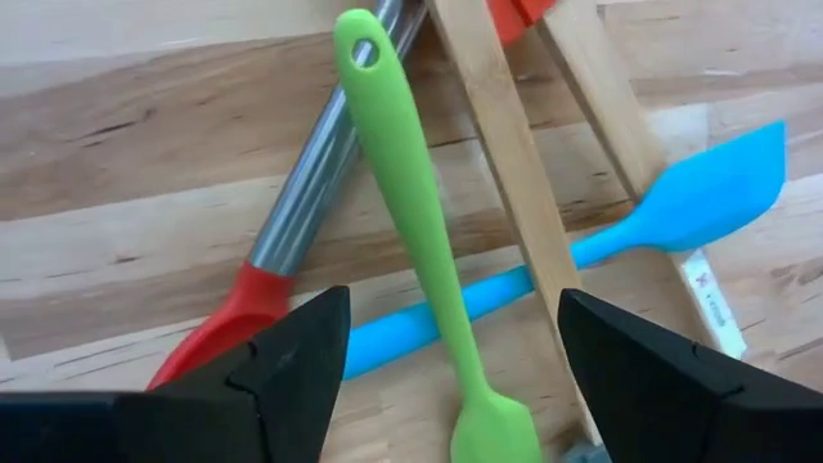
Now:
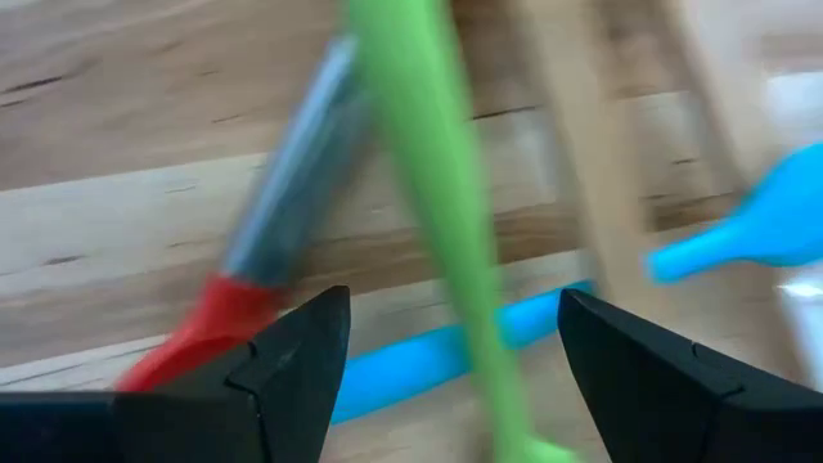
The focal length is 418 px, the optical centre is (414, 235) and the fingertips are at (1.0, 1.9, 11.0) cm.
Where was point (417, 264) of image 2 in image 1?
[398, 257]
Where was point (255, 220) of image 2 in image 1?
[274, 228]
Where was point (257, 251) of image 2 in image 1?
[277, 251]
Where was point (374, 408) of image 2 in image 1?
[364, 370]
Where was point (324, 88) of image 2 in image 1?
[329, 128]
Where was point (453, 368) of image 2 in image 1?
[427, 335]
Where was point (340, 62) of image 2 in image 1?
[339, 111]
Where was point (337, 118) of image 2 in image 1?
[336, 150]
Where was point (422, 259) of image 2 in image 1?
[401, 253]
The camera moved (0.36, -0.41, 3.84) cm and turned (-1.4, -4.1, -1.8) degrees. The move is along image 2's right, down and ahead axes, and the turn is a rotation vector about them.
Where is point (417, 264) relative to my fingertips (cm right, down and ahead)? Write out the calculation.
In image 1: (398, 257)
Lens distortion: small
Corrected for the turn = (398, 257) rotated by (1.4, 4.1, 1.8) degrees = (427, 247)
Parallax in y = 247 - 264 = -17 px
Pixels from centre = 247 - 235 = 12 px
Depth = (focal length * move down - pixels from centre * move ahead) / parallax = (418 * (-0.41) - 12 * 3.84) / (-17) = (-171.38 - 46.08) / (-17) = -217.46 / (-17) = 12.8 cm
Right of the camera = (x - centre x) * depth / focal length = (417 - 414) * 12.8 / 418 = 0.1 cm
Down from the camera = (y - centre y) * depth / focal length = (264 - 235) * 12.8 / 418 = 0.9 cm
From the fingertips = (right, down, depth) - fingertips = (0.1, 0.9, 12.8) - (1.0, 1.9, 11.0) = (-0.9, -1.0, 1.8) cm
Between the fingers? no
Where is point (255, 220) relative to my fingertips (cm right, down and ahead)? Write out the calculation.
In image 1: (274, 228)
Lens distortion: small
Corrected for the turn = (274, 228) rotated by (1.4, 4.1, 1.8) degrees = (307, 214)
Parallax in x = 307 - 255 = 52 px
Pixels from centre = 307 - 414 = -107 px
Depth = (focal length * move right - pixels from centre * move ahead) / parallax = (418 * 0.36 - (-107) * 3.84) / 52 = (150.48 - (-410.88)) / 52 = 561.36 / 52 = 10.8 cm
Right of the camera = (x - centre x) * depth / focal length = (255 - 414) * 10.8 / 418 = -4.1 cm
Down from the camera = (y - centre y) * depth / focal length = (220 - 235) * 10.8 / 418 = -0.4 cm
From the fingertips = (right, down, depth) - fingertips = (-4.1, -0.4, 10.8) - (1.0, 1.9, 11.0) = (-5.1, -2.3, -0.2) cm
Between the fingers? no
